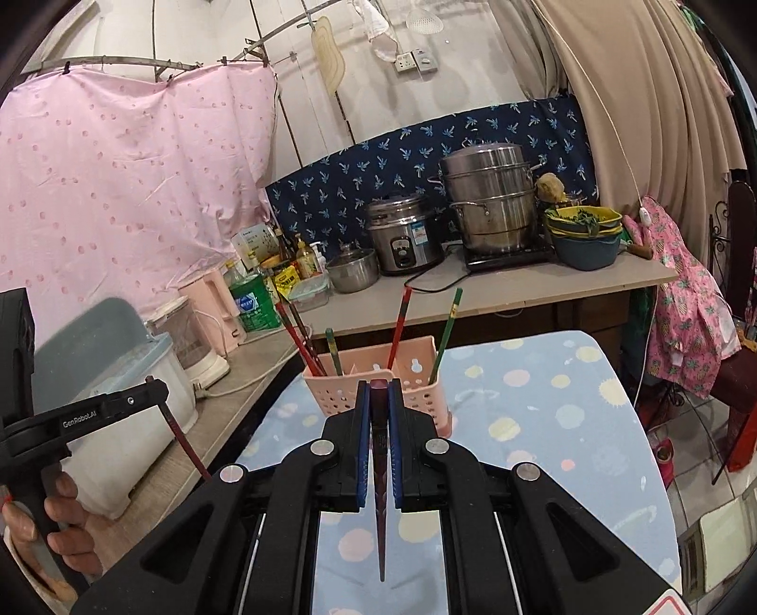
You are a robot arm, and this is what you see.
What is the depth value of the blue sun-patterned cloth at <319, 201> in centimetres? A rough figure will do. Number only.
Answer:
123
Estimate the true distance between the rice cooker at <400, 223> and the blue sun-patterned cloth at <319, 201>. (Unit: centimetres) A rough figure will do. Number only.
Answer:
51
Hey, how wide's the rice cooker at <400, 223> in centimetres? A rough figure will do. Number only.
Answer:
22
